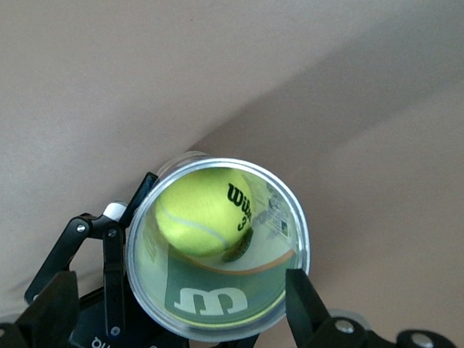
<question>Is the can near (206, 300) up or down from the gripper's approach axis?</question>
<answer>down</answer>
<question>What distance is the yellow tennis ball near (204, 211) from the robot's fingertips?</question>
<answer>1.7 inches</answer>
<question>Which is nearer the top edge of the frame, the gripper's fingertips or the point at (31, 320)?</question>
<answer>the gripper's fingertips</answer>
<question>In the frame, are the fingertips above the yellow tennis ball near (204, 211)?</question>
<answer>no</answer>
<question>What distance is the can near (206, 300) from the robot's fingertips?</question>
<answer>1.4 inches</answer>
